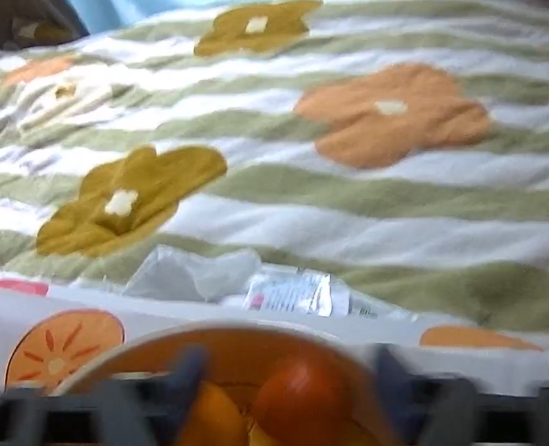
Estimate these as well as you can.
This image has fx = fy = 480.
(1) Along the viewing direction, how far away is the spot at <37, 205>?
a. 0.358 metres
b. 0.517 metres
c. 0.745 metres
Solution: c. 0.745 metres
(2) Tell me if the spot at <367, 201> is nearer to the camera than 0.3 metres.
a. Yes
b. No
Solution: b. No
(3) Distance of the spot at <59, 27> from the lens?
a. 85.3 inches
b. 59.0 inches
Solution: b. 59.0 inches
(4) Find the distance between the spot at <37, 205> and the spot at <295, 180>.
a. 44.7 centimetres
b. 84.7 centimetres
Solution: a. 44.7 centimetres
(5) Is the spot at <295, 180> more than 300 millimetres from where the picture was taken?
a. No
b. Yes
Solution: b. Yes
